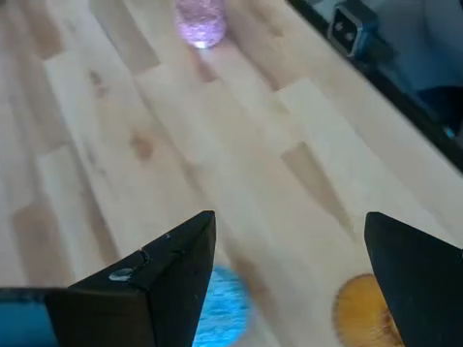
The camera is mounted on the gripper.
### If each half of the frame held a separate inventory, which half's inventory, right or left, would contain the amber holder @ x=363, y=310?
right

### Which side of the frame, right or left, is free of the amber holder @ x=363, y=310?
left

